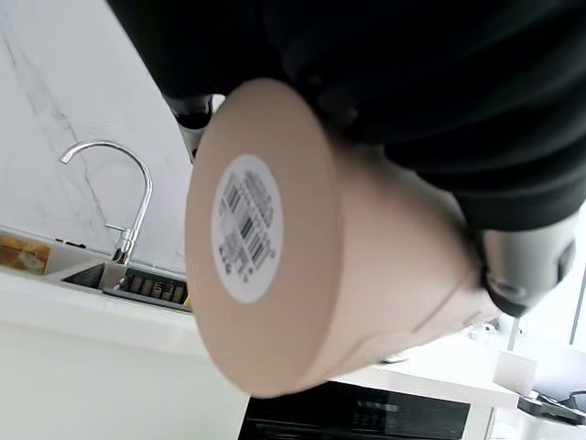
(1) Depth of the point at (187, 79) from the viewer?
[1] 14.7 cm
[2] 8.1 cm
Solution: 2
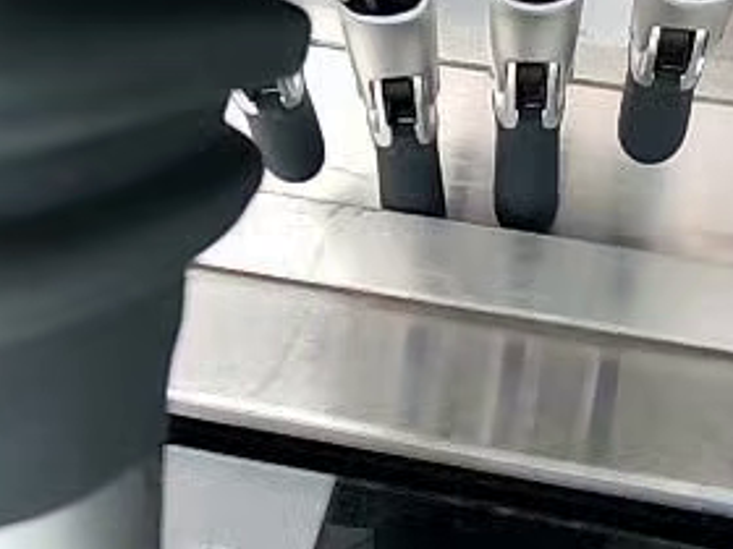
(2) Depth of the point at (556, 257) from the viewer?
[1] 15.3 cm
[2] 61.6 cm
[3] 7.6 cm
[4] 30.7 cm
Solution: 1
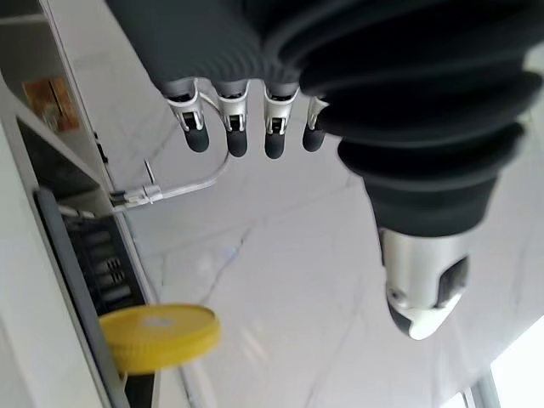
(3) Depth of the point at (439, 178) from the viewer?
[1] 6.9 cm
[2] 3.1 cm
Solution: 1
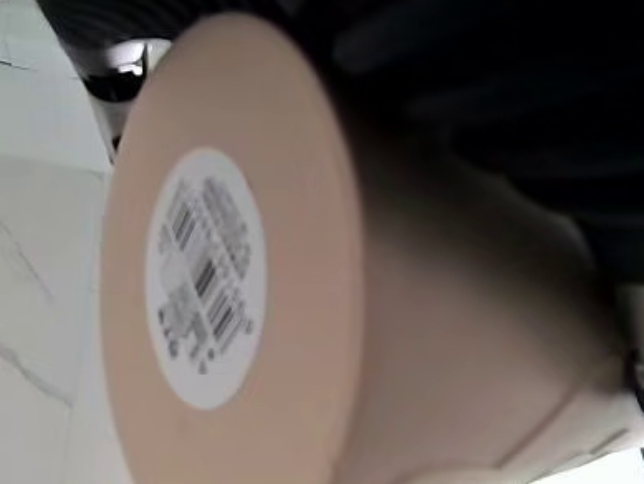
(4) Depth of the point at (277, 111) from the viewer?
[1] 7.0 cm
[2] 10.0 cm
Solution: 1
